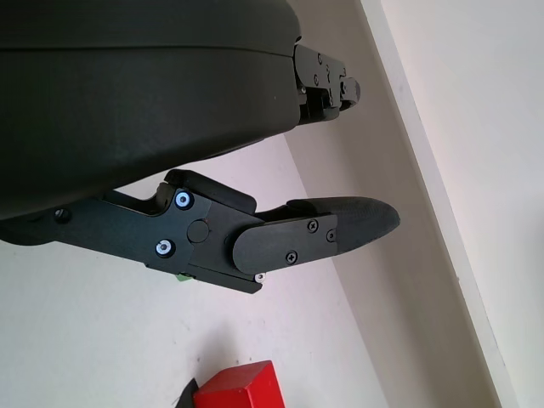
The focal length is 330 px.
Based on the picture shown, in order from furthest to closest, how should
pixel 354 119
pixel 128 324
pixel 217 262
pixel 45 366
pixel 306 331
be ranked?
pixel 354 119 > pixel 306 331 > pixel 128 324 > pixel 45 366 > pixel 217 262

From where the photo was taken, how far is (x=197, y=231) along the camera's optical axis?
0.084m

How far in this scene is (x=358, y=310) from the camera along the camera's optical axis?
2.081 ft

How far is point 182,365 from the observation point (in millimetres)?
223

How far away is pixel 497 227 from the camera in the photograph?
0.520m

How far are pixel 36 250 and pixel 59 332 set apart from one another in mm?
42

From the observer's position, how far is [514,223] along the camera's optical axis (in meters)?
0.513

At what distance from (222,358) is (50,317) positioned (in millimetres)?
140

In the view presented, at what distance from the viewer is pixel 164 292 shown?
0.229 metres

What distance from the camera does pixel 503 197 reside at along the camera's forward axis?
506mm

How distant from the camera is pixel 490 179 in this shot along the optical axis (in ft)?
1.651

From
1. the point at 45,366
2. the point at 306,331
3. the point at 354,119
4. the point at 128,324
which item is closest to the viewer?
the point at 45,366

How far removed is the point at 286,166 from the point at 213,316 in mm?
320

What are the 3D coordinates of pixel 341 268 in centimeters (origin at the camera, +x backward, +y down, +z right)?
(-61.6, 12.4, 12.9)

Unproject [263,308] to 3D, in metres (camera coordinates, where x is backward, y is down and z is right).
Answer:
(-0.341, 0.110, -0.009)

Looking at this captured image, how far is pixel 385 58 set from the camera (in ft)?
1.554

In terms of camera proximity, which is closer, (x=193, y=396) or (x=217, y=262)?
(x=217, y=262)

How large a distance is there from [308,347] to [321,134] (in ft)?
1.077

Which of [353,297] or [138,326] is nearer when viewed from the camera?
[138,326]

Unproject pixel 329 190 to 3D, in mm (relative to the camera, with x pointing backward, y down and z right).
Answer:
(-581, -17, 101)

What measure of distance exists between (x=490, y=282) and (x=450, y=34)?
39.5cm

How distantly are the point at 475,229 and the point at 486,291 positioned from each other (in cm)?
11.6

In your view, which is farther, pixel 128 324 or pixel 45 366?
pixel 128 324
